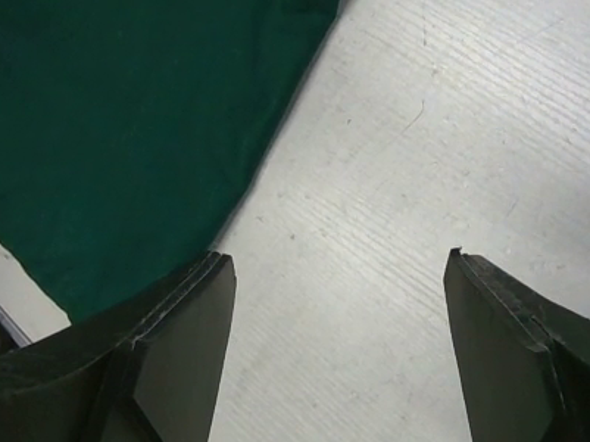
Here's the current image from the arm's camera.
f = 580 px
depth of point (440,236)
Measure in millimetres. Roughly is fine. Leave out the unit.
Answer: 297
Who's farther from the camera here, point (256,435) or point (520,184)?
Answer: point (256,435)
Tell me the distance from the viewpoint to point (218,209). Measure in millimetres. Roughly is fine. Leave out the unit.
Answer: 359
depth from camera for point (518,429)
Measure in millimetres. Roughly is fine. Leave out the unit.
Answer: 92
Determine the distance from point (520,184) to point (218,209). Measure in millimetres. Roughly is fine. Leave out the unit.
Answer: 177
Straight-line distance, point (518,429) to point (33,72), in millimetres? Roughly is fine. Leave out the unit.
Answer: 431
